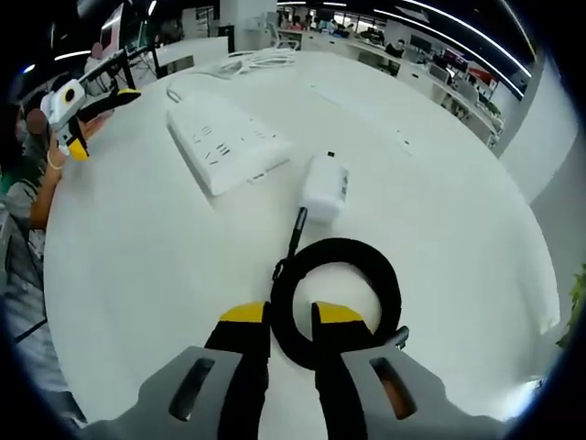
need distance the spot at (265, 87) to the spot at (420, 226)
Give it in inches. Use a full sentence. The distance of the spot at (265, 87) from the spot at (420, 226) is about 14 inches.
Compare the spot at (255, 222) with the spot at (190, 324): which one is closer to the camera? Use a full sentence. In the comparison between the spot at (255, 222) and the spot at (190, 324), the closer to the camera is the spot at (190, 324).
I'd like the distance from the camera to the spot at (265, 87). Give it in inches. Use a full sentence. In this image, the depth of the spot at (265, 87) is roughly 13 inches.
From where this photo was taken, how far away is the spot at (442, 321)? Give it in inches. Use a full sentence. From where the picture was taken, the spot at (442, 321) is about 5 inches away.
quick q: the spot at (420, 226) under 10 inches from the cam? (yes/no) yes
farther from camera: the spot at (366, 186) or the spot at (160, 258)? Use a full sentence. Between the spot at (366, 186) and the spot at (160, 258), the one lying at greater depth is the spot at (366, 186).
